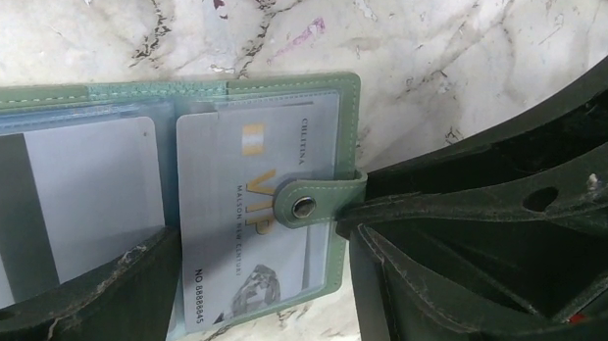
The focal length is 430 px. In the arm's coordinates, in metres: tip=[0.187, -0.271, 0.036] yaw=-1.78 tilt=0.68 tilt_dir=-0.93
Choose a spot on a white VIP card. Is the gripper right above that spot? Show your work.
White VIP card: at (245, 236)
Where the gripper would land: (248, 218)
Offset right in the image: about -0.001 m
Offset up in the image: about -0.007 m
Image right, in the arm's axes = (cos(yaw), sin(yaw)) = (cos(-1.78), sin(-1.78)) = (-0.208, -0.978)
Image up, in the arm's axes = (-sin(yaw), cos(yaw)) = (0.978, -0.208)
Move = offset right * image right + offset up * image up = -0.001 * (-0.208, -0.978) + (-0.007) * (0.978, -0.208) = (-0.007, 0.002) m
Target = tip + move = (0.187, -0.271) + (-0.007, 0.002) = (0.180, -0.269) m
Length of the move = sqrt((-0.007)^2 + 0.002^2) = 0.007 m
Lined up (within 0.02 m)? 0.007 < 0.02, so yes
